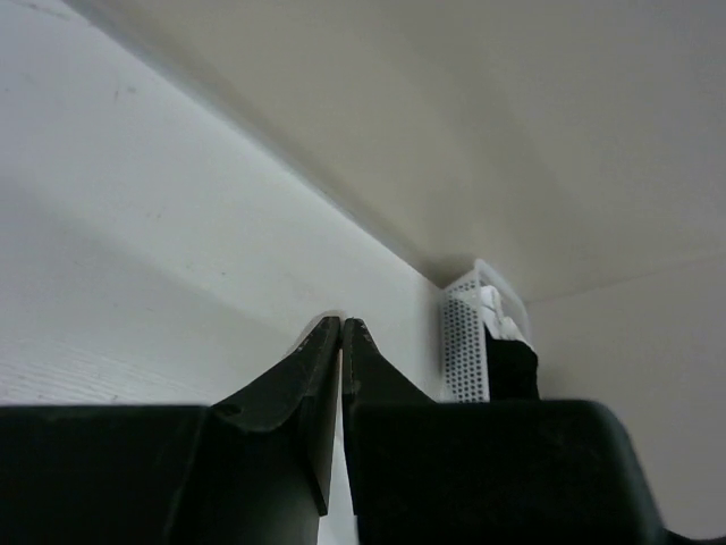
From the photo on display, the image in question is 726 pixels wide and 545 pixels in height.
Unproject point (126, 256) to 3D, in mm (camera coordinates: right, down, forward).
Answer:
(-218, -22, 421)

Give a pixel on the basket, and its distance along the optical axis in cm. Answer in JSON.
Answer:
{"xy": [465, 345], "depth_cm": 78.9}

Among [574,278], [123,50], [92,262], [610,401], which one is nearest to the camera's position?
[92,262]

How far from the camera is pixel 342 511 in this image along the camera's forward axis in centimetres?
6.7

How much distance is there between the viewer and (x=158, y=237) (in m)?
0.452

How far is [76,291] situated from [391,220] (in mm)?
513

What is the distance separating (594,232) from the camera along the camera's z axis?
2.466 ft

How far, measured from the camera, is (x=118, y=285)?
0.408 metres

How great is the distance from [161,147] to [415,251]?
496mm

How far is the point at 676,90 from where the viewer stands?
1.658 feet

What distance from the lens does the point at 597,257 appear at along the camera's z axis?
2.680 feet

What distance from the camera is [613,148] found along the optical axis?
0.589 meters

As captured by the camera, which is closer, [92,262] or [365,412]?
[365,412]

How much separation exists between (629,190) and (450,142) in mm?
288

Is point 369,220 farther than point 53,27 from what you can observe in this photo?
Yes

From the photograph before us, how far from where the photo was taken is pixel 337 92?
55.3 cm

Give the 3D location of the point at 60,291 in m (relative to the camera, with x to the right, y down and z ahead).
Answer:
(-0.248, 0.010, 0.369)

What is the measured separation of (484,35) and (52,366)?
0.520 m
